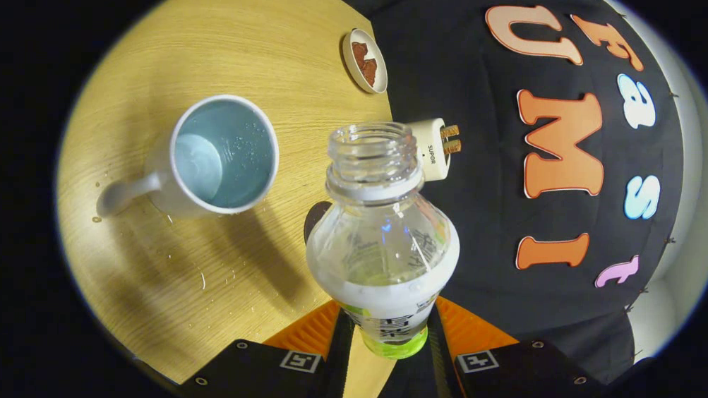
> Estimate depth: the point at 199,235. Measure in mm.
204 mm
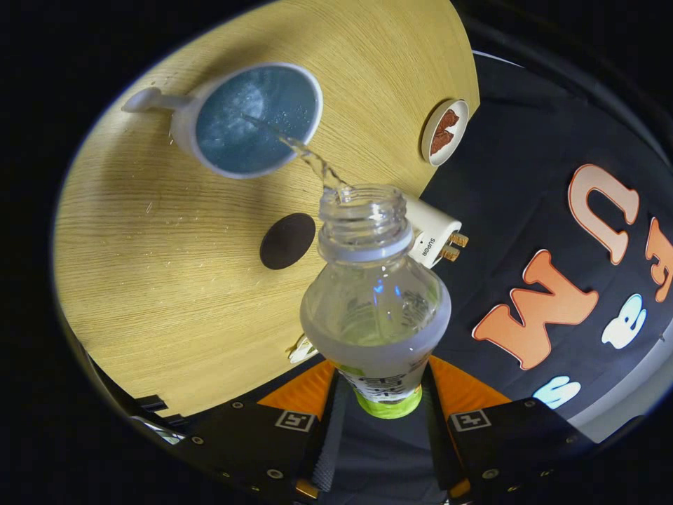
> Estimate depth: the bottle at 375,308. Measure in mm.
74 mm
